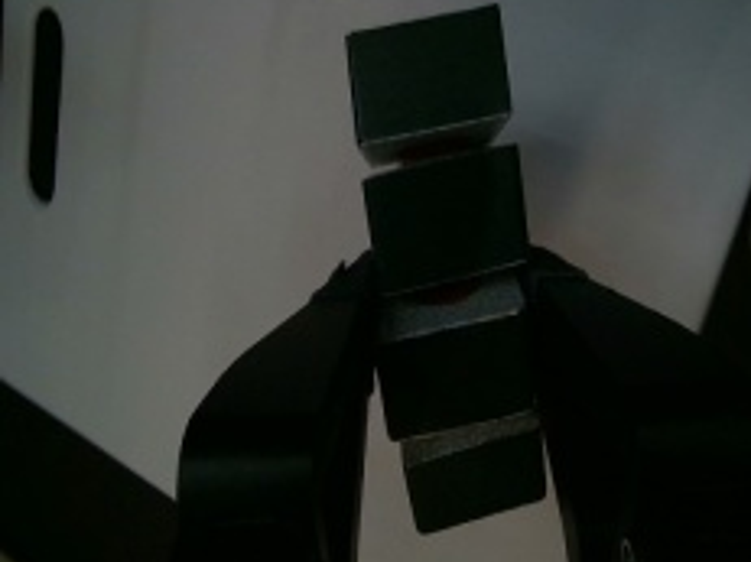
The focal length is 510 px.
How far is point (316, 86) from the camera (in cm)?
23.8
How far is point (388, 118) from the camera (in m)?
0.110
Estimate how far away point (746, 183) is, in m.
0.185
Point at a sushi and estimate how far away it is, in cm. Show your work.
Pixel: (434, 105)
Opposite edges: (352, 101), (505, 71)
Size in pixels = √((505 − 352)² + (101 − 71)²) = 156 px
Actual size ≈ 3.4 cm
Distance = focal length × actual size ÷ size in pixels = 510 × 3.4 ÷ 156 = 11.1 cm
